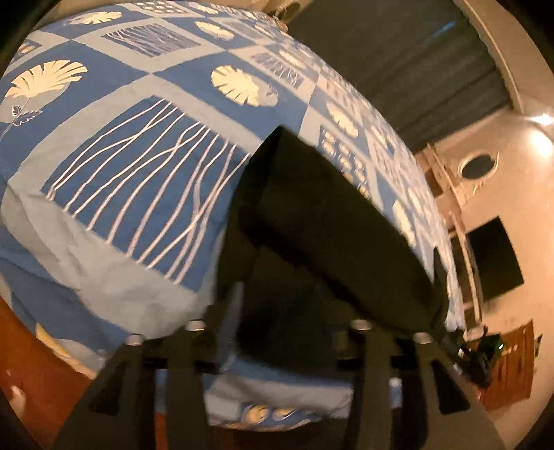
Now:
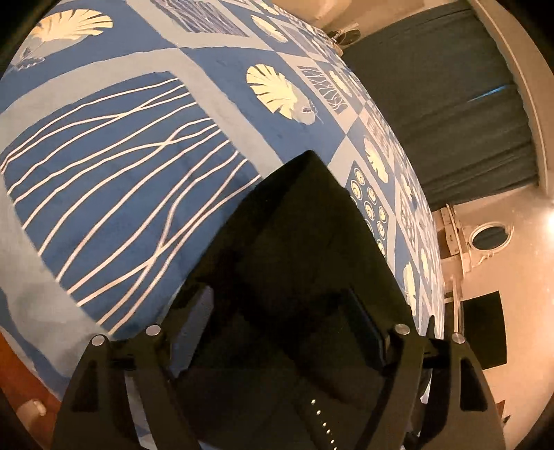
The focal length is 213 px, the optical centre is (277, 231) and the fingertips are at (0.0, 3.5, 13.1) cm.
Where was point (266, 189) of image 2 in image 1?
[257, 162]
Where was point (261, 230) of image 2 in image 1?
[260, 188]
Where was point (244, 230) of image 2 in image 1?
[249, 191]
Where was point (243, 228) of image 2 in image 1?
[248, 190]
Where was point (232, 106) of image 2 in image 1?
[211, 109]
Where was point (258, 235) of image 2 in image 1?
[260, 192]
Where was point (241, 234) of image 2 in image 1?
[248, 194]
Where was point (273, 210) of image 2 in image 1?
[264, 173]
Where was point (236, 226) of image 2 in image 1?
[243, 190]
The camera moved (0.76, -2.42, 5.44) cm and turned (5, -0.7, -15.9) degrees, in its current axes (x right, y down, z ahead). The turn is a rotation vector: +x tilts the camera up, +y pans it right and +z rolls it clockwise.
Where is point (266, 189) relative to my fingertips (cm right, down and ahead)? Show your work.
Match in image 1: (257, 162)
Lens distortion: too large to triangulate
Depth ≈ 15.8 cm
Right of the camera = (x - centre x) × depth / focal length = (266 - 277) × 15.8 / 213 = -0.8 cm
Down from the camera = (y - centre y) × depth / focal length = (189 - 231) × 15.8 / 213 = -3.1 cm
From the fingertips = (right, down, depth) - fingertips = (-0.8, -3.1, 15.8) - (0.0, 3.5, 13.1) = (-0.8, -6.6, 2.7) cm
Would the fingertips close on that exact spot? no
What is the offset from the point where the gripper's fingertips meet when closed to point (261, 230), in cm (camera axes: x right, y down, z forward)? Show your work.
Match in image 1: (260, 188)
Lens distortion: small
Corrected for the turn = (260, 188) rotated by (-5, 0.7, 15.9) degrees = (273, 204)
Shift in y = 204 - 230 = -26 px
Pixels from centre = 204 - 231 = -27 px
Depth = (focal length × move down - pixels from centre × move ahead) / shift = (213 × (-2.42) - (-27) × 5.44) / (-26) = (-515.46 - (-146.88)) / (-26) = -368.58 / (-26) = 14.2 cm
Right of the camera = (x - centre x) × depth / focal length = (261 - 277) × 14.2 / 213 = -1.1 cm
Down from the camera = (y - centre y) × depth / focal length = (230 - 231) × 14.2 / 213 = -0.1 cm
From the fingertips = (right, down, depth) - fingertips = (-1.1, -0.1, 14.2) - (0.0, 3.5, 13.1) = (-1.1, -3.6, 1.1) cm
Would the fingertips close on that exact spot? no
